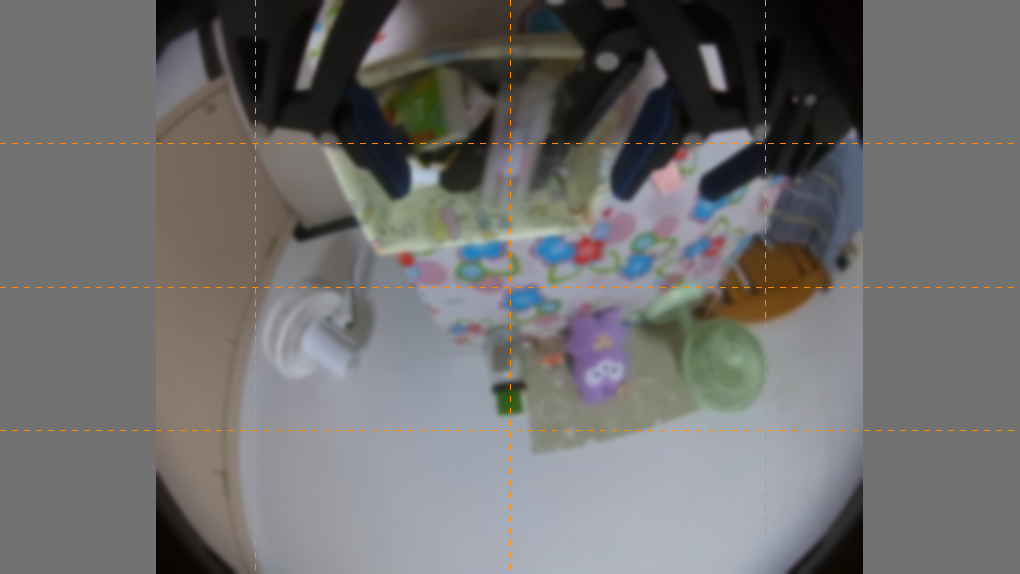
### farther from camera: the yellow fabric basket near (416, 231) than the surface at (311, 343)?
Nope

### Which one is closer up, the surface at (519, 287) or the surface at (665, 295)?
The surface at (519, 287)

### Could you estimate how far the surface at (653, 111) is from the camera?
66 mm

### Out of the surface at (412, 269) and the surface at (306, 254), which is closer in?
The surface at (412, 269)

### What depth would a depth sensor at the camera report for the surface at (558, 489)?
465 mm

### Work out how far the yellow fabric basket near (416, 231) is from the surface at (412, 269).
184 mm

